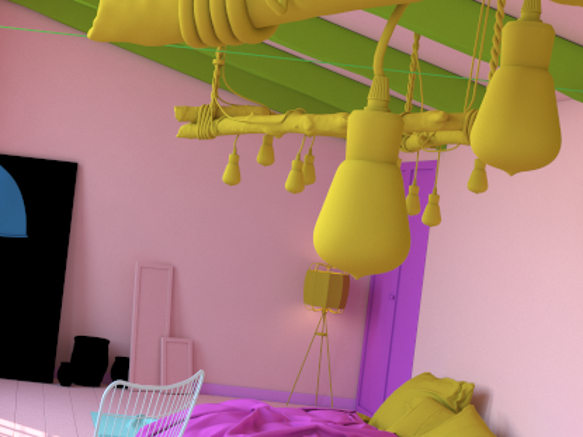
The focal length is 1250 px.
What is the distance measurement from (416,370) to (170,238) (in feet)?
9.56

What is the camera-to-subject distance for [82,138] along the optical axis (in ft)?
41.0

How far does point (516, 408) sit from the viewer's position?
30.0 ft

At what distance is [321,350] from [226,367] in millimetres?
976

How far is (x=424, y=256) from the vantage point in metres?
11.5

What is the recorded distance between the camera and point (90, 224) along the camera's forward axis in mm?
12523

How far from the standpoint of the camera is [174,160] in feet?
41.6

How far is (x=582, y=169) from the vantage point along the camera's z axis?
8.58 meters

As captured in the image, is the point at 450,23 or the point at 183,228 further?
the point at 183,228

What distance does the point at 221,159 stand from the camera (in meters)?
12.8

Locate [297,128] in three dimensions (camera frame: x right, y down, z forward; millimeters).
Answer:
(25, -462, 6467)

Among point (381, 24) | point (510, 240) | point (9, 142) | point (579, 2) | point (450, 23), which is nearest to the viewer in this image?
point (579, 2)

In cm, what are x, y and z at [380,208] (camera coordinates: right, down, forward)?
(9, -1, 130)

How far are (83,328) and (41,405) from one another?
1823 millimetres

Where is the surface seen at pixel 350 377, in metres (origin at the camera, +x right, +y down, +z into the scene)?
(0.60, 1.65, 13.13)

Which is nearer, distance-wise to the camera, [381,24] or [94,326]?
[381,24]

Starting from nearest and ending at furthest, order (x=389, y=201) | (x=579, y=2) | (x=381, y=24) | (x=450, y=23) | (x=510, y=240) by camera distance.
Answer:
1. (x=389, y=201)
2. (x=579, y=2)
3. (x=450, y=23)
4. (x=381, y=24)
5. (x=510, y=240)

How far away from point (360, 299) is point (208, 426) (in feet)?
14.3

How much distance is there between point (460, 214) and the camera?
10.8 m

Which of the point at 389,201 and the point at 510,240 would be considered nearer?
the point at 389,201

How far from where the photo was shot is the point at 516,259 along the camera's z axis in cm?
948

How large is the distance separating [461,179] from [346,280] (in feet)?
7.26

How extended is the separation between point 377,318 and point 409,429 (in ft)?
11.5
